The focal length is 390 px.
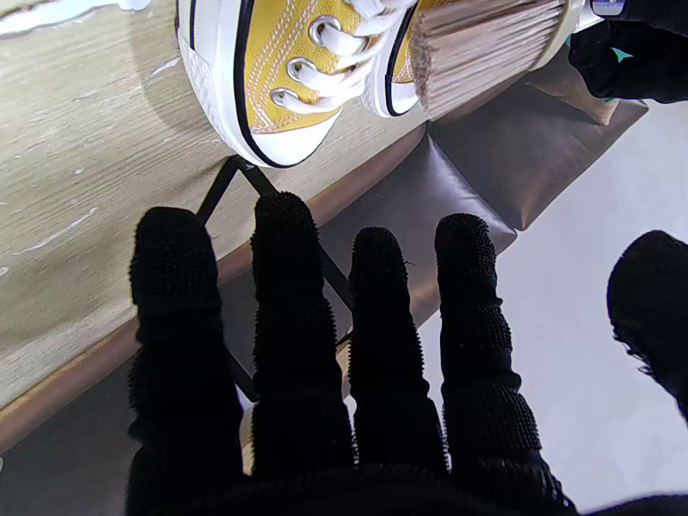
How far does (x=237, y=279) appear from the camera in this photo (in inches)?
18.42

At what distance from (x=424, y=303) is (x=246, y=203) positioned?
0.26 m

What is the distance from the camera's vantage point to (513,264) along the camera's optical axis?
531 mm

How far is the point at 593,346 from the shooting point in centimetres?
51.0

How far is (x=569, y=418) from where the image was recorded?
486 mm

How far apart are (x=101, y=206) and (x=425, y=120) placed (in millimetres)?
436

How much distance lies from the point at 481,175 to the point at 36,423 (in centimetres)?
60.8

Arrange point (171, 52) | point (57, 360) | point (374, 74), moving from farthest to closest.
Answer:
point (57, 360), point (374, 74), point (171, 52)

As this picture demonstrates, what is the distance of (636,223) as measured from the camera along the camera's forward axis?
56.2 cm

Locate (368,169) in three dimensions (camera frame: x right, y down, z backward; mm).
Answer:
(34, -119, -523)

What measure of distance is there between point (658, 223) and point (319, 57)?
2.112 feet

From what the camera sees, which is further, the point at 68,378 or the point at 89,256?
the point at 68,378

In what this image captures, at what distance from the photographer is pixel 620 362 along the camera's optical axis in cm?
50.6

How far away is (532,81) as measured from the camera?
610mm

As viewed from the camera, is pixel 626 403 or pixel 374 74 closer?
pixel 374 74

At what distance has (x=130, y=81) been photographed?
0.564 feet

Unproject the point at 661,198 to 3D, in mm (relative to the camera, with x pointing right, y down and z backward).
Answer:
(498, -93, -576)

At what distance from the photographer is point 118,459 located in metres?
0.42

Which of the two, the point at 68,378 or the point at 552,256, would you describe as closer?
the point at 68,378

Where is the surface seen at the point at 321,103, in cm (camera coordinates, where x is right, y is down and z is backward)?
(-1.0, -7.0, -17.7)

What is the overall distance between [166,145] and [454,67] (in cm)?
16.0

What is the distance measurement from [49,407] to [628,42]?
1.941 feet

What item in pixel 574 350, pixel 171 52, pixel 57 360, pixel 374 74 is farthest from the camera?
pixel 574 350
